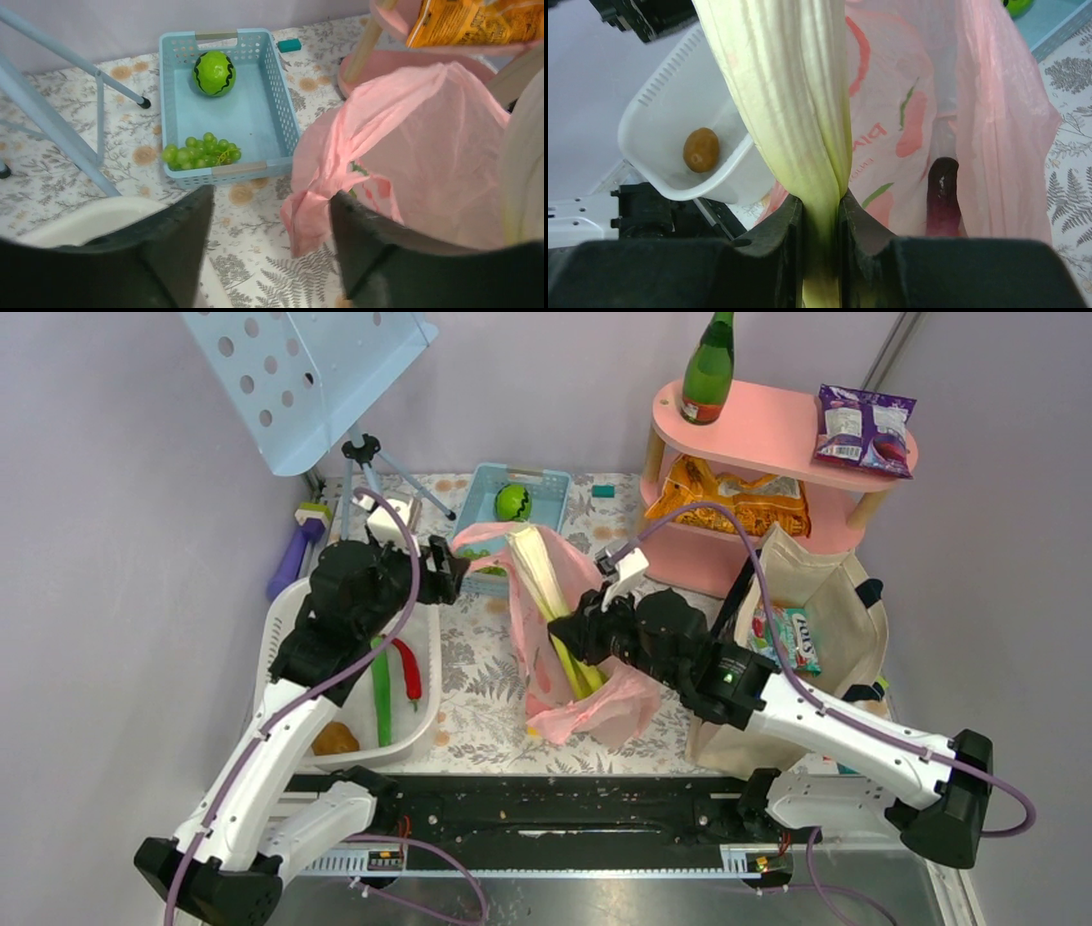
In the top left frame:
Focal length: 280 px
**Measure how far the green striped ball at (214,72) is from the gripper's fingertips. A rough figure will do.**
16 in

